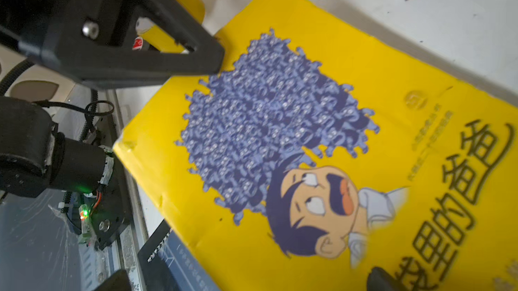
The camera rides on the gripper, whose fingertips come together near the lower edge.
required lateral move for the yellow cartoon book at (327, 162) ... right
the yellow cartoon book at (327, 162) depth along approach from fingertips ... 4.4 centimetres
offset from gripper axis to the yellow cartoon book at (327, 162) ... right by 4.3 centimetres, up by 2.8 centimetres
